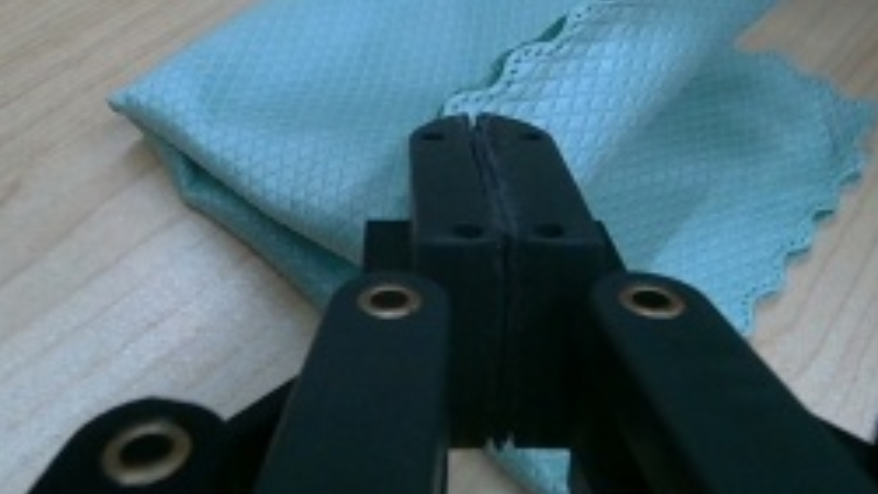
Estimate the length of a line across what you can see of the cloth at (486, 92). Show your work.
Actual size: about 17.2 cm
Edges: (150, 70), (872, 118)
Size in the image = sqrt((872 - 150)^2 + (118 - 70)^2) = 724 px
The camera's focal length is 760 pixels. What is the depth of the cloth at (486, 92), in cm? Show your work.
Depth = focal length * actual size / size in the image = 760 * 17.2 / 724 = 18.1 cm
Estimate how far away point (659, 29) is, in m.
0.131
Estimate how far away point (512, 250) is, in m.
0.080
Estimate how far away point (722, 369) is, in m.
0.062
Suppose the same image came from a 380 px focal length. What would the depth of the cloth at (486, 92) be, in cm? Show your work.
Depth = focal length * actual size / size in the image = 380 * 17.2 / 724 = 9.0 cm
